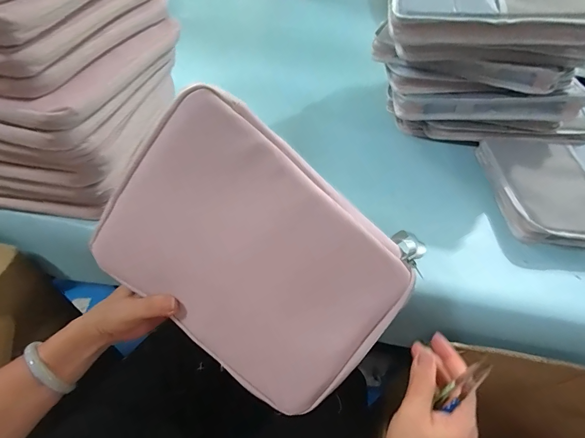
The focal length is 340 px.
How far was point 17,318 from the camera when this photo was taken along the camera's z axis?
460mm

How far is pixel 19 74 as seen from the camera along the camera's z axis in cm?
29.8

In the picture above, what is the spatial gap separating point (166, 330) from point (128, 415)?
0.447ft

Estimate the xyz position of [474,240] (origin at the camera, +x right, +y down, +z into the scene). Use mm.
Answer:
(249, 29, 465)

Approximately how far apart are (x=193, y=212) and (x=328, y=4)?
1.03 metres

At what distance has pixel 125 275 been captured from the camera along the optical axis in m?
0.34

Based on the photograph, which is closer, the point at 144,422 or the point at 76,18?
the point at 76,18

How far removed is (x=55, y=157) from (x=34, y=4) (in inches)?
5.52

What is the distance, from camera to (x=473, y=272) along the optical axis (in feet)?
1.45

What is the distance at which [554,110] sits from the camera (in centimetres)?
53.5

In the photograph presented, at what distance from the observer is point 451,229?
1.915ft

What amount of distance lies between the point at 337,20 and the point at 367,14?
0.321 feet

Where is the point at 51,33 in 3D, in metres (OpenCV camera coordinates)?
(-0.220, -0.169, 0.310)

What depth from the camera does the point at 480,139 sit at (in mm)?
593

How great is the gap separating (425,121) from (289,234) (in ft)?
1.29

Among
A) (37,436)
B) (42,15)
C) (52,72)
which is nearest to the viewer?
(42,15)

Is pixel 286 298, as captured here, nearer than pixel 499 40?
Yes

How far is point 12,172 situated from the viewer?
0.39 m

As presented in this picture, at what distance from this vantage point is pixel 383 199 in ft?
2.10

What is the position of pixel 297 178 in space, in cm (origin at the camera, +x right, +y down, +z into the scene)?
(0.5, -3.7, 31.0)

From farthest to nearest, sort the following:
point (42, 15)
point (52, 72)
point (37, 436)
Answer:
point (37, 436)
point (52, 72)
point (42, 15)

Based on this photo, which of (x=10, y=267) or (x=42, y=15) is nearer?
(x=42, y=15)

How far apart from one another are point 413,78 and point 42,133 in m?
0.52
